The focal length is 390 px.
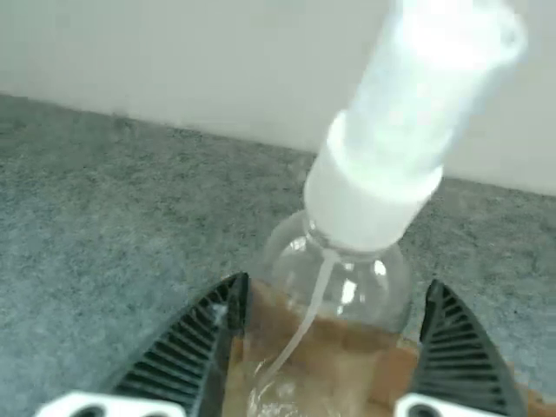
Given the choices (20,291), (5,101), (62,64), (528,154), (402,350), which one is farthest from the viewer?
(5,101)

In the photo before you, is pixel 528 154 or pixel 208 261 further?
pixel 528 154

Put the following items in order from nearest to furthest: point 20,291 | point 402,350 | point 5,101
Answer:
1. point 402,350
2. point 20,291
3. point 5,101

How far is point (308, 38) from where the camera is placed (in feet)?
0.81

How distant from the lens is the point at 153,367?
0.276ft

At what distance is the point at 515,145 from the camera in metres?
0.26

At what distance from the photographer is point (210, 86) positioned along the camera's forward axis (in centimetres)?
28.5

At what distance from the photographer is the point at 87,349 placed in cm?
17.2

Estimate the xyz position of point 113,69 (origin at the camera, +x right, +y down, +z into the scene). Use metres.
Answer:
(-0.132, -0.105, 0.297)

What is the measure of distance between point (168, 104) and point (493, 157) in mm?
238

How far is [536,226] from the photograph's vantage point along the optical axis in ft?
0.79

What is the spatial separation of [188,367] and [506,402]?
0.07 meters

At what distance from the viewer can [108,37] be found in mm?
281

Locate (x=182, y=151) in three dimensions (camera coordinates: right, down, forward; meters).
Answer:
(-0.077, -0.042, 0.286)

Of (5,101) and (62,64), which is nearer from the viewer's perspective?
(62,64)

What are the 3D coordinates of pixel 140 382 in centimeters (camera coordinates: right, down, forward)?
(-3.0, 3.5, 8.0)

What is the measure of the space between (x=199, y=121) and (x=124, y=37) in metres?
0.07

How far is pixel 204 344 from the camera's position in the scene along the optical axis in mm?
94

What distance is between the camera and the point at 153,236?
0.22m

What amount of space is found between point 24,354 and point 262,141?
0.20 m

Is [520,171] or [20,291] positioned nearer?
[20,291]

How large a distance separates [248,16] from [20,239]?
0.616 ft

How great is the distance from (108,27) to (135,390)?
10.81 inches
